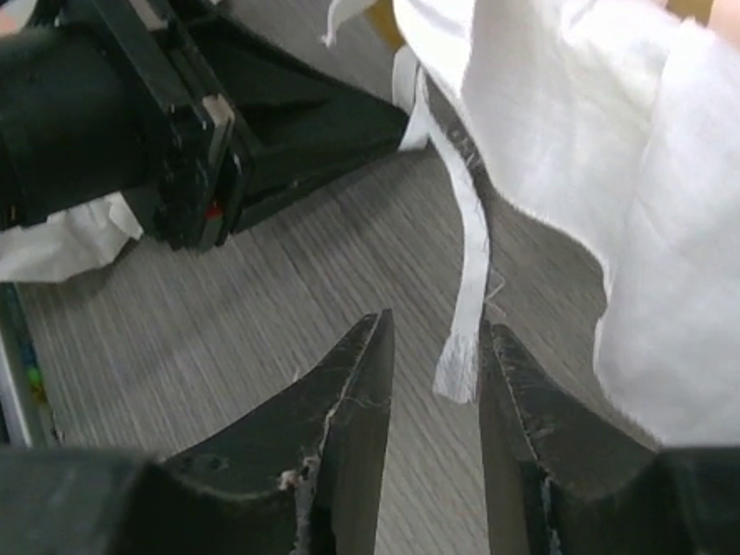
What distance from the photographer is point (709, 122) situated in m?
0.137

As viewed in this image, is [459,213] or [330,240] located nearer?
[459,213]

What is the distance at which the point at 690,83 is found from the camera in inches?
5.51

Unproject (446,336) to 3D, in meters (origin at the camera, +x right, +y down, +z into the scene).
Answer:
(0.028, 0.021, 0.262)

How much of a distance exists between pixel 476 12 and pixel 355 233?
0.138 m

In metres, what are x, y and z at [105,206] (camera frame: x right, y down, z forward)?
(-0.120, -0.033, 0.343)

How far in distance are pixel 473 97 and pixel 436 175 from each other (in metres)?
0.116

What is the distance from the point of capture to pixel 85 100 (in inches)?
8.69

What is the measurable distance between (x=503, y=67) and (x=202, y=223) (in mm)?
123

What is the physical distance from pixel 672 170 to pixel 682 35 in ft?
0.095

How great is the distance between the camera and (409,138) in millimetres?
285

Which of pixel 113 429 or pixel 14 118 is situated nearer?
pixel 14 118

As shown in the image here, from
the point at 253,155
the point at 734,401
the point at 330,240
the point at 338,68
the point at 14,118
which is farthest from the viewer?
the point at 338,68

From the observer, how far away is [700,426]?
13.7cm

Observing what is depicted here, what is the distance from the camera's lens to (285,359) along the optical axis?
29.1 centimetres

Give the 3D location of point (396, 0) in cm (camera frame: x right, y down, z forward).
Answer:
(0.7, -6.8, 17.5)

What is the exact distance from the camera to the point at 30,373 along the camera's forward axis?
0.357 metres

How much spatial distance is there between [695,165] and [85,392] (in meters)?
0.284

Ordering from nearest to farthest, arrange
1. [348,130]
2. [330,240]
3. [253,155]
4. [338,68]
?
[253,155] < [348,130] < [330,240] < [338,68]

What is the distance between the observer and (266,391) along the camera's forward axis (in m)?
0.290

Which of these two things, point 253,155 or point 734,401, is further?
point 253,155

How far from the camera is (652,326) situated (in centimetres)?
14.4

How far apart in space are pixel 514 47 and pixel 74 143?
0.133 meters
